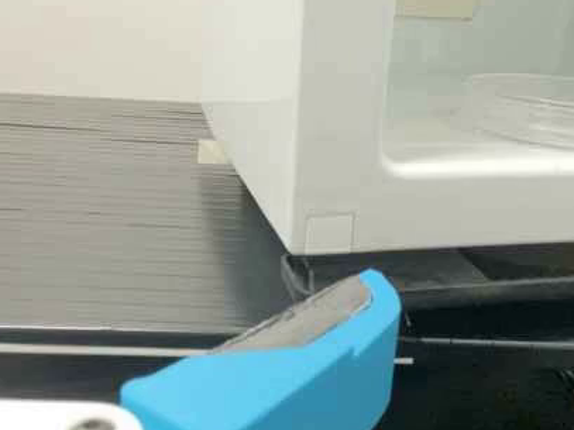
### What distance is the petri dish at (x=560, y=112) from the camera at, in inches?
The petri dish at (x=560, y=112) appears at a camera distance of 10.6 inches.

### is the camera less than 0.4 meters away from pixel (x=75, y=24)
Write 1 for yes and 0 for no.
0

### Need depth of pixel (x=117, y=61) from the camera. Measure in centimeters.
Pixel (x=117, y=61) has a depth from the camera of 91.8 centimeters.

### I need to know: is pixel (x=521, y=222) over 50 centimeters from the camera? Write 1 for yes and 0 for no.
0

